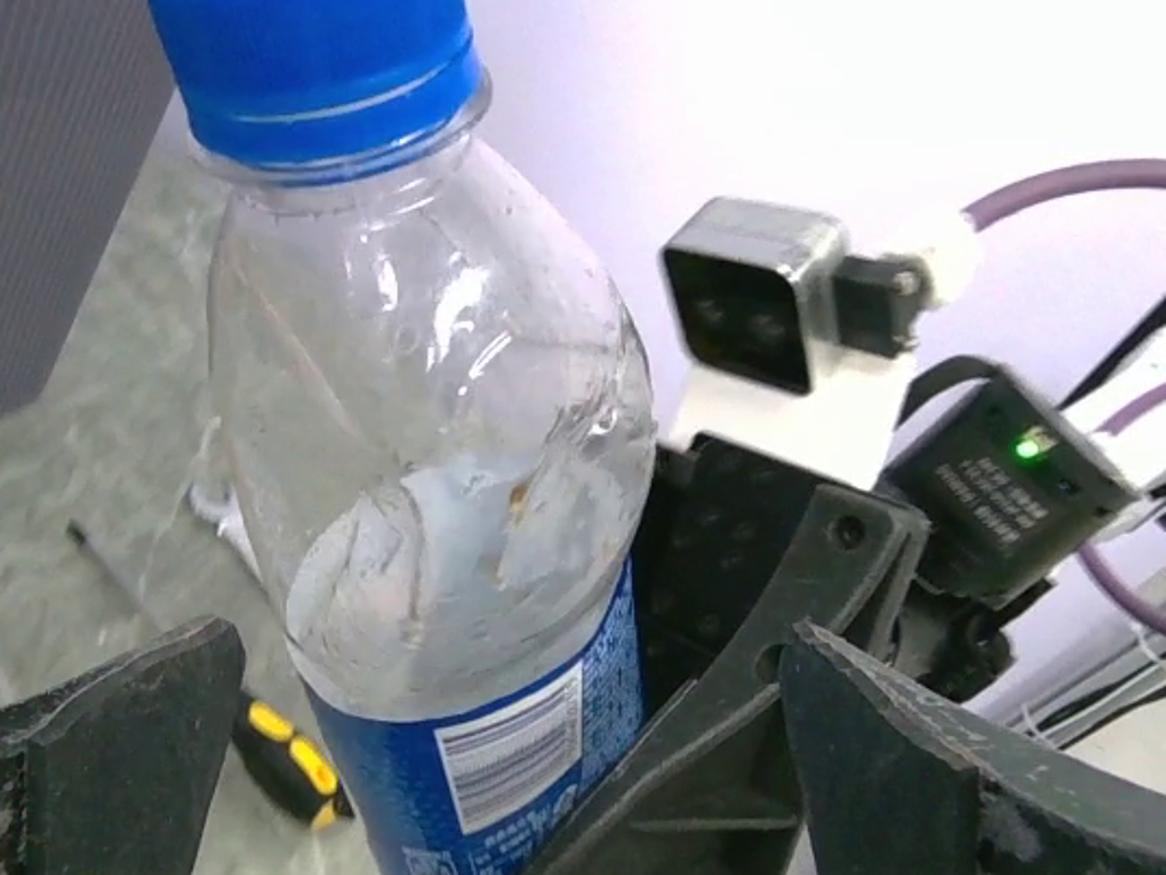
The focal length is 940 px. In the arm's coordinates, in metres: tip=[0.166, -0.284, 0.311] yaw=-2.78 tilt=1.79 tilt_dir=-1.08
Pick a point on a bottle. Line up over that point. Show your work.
Bottle: pixel (428, 368)
Spot straight below the gripper: (503, 640)
Offset right in the image ~ -0.030 m
Offset up in the image ~ 0.007 m
Image right, in the arm's axes = (cos(yaw), sin(yaw)) = (cos(-2.78), sin(-2.78)) = (-0.935, -0.354)
Image up, in the arm's axes = (-sin(yaw), cos(yaw)) = (0.354, -0.935)
Move = offset right * image right + offset up * image up = -0.030 * (-0.935, -0.354) + 0.007 * (0.354, -0.935) = (0.031, 0.004) m
New position = tip + move = (0.166, -0.284) + (0.031, 0.004) = (0.197, -0.280) m
Length of the move = sqrt(0.031**2 + 0.004**2) = 0.031 m
Lined up before the move (within 0.02 m)? 0.031 >= 0.02, so no
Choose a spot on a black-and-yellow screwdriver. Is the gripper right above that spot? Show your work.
Black-and-yellow screwdriver: pixel (287, 769)
Spot straight below the gripper: (503, 640)
Offset right in the image ~ 0.024 m (measured parallel to the ground, though from here the point appears left of the landing spot)
Offset up in the image ~ 0.169 m (measured parallel to the ground, though from here the point appears below the landing spot)
Image right, in the arm's axes = (cos(yaw), sin(yaw)) = (cos(-2.78), sin(-2.78)) = (-0.935, -0.354)
Image up, in the arm's axes = (-sin(yaw), cos(yaw)) = (0.354, -0.935)
Move = offset right * image right + offset up * image up = 0.024 * (-0.935, -0.354) + 0.169 * (0.354, -0.935) = (0.037, -0.167) m
New position = tip + move = (0.166, -0.284) + (0.037, -0.167) = (0.203, -0.451) m
Length of the move = sqrt(0.037**2 + (-0.167)**2) = 0.171 m
Lined up (within 0.02 m)? 0.171 >= 0.02, so no
